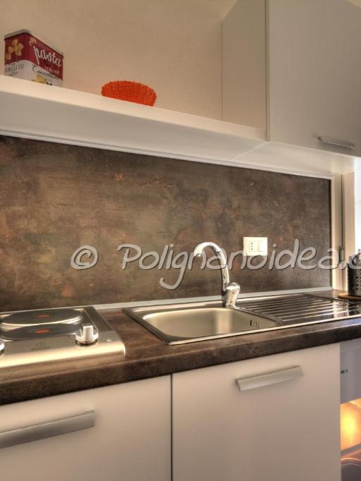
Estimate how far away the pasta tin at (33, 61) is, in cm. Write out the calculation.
Edges: (3, 57), (63, 57)
Real size: about 17.5 cm
Size in the image = 63 - 3 = 60 px
Focal length: about 330 px
Distance = focal length * real size / size in the image = 330 * 17.5 / 60 = 96.2 cm
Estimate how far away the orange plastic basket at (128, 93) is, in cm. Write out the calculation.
Edges: (101, 87), (157, 98)
Real size: about 18.1 cm
Size in the image = sqrt((157 - 101)^2 + (98 - 87)^2) = 57 px
Distance = focal length * real size / size in the image = 330 * 18.1 / 57 = 104.8 cm
